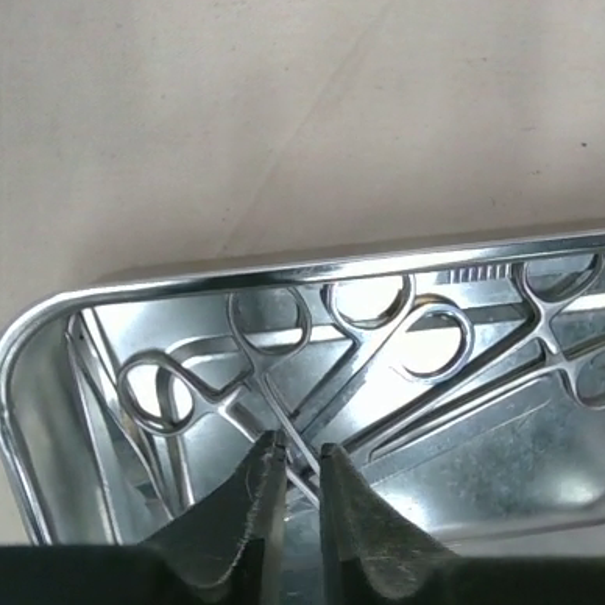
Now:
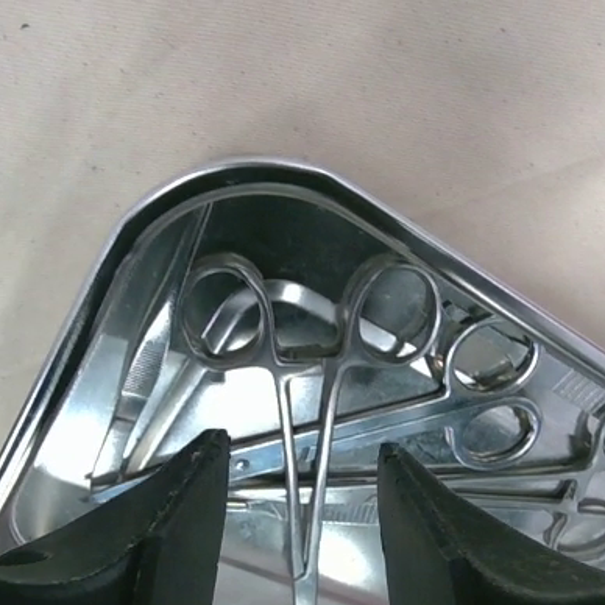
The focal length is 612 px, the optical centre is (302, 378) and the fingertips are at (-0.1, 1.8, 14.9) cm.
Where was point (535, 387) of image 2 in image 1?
[434, 290]
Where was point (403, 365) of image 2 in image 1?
[312, 345]
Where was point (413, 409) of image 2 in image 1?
[345, 370]
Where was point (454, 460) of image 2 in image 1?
[420, 385]
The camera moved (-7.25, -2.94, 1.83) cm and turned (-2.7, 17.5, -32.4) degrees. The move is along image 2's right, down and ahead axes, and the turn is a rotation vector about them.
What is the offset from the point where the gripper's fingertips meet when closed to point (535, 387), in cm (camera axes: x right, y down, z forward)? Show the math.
In image 1: (434, 290)
Lens distortion: small
With the camera's turn undone = (434, 290) rotated by (2.7, -17.5, 32.4) degrees = (289, 296)
Parallax in x = 289 − 535 = -246 px
Pixels from centre = 289 − 302 = -13 px
Depth = (focal length × move right − pixels from centre × move ahead) / parallax = (612 × (-7.25) − (-13) × 1.83) / (-246) = (-4437 − (-23.79)) / (-246) = -4413.21 / (-246) = 17.9 cm
Right of the camera = (x − centre x) × depth / focal length = (535 − 302) × 17.9 / 612 = 6.8 cm
Down from the camera = (y − centre y) × depth / focal length = (387 − 378) × 17.9 / 612 = 0.3 cm
From the fingertips = (right, down, depth) − fingertips = (6.8, 0.3, 17.9) − (-0.1, 1.8, 14.9) = (6.9, -1.5, 3.0) cm
Between the fingers? no
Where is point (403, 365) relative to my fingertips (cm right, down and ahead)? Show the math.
In image 1: (312, 345)
Lens distortion: small
With the camera's turn undone = (312, 345) rotated by (2.7, -17.5, 32.4) degrees = (156, 273)
Parallax in x = 156 − 403 = -247 px
Pixels from centre = 156 − 302 = -146 px
Depth = (focal length × move right − pixels from centre × move ahead) / parallax = (612 × (-7.25) − (-146) × 1.83) / (-247) = (-4437 − (-267.18)) / (-247) = -4169.82 / (-247) = 16.9 cm
Right of the camera = (x − centre x) × depth / focal length = (403 − 302) × 16.9 / 612 = 2.8 cm
Down from the camera = (y − centre y) × depth / focal length = (365 − 378) × 16.9 / 612 = -0.4 cm
From the fingertips = (right, down, depth) − fingertips = (2.8, -0.4, 16.9) − (-0.1, 1.8, 14.9) = (2.9, -2.2, 2.0) cm
Between the fingers? no
